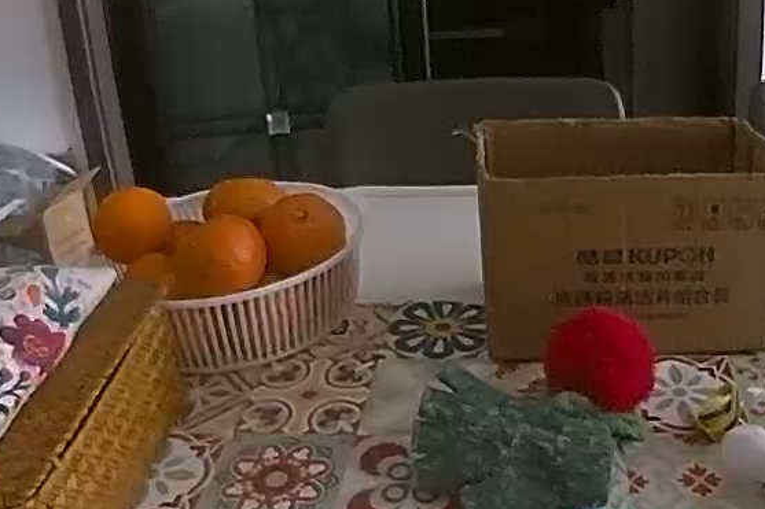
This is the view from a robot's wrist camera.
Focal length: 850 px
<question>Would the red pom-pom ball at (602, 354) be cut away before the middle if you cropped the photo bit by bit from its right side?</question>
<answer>Yes.</answer>
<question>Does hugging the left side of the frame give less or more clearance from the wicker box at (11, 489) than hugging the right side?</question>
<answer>Less.</answer>
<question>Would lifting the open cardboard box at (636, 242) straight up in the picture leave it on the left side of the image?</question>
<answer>No.</answer>
